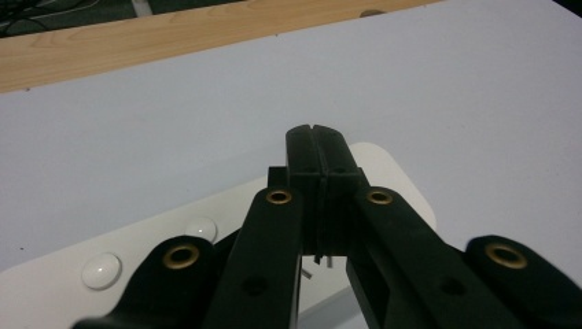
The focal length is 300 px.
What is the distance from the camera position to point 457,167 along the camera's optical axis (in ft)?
0.724

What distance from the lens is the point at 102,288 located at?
0.119 m

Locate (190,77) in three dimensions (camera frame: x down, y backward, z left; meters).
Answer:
(-0.070, -0.237, 0.081)

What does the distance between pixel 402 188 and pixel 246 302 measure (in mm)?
137

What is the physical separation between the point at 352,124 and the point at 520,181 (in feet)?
0.435

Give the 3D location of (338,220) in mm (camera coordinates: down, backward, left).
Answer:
(16, -86, -14)

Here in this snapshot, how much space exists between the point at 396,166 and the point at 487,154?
0.111 m

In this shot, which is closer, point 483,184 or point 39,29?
point 483,184

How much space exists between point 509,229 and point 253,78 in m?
0.217

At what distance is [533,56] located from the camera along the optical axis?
0.319 m

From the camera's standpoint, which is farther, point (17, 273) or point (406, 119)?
point (406, 119)

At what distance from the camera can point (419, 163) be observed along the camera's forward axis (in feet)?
0.717

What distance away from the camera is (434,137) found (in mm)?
235

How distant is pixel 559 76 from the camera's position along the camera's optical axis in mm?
304

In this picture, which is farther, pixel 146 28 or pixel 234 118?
pixel 146 28

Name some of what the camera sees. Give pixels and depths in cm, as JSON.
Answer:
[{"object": "strip", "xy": [206, 226], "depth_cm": 13.8}]

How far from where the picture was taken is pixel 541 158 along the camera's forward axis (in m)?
0.237

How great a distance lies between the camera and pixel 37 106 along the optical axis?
20.4cm
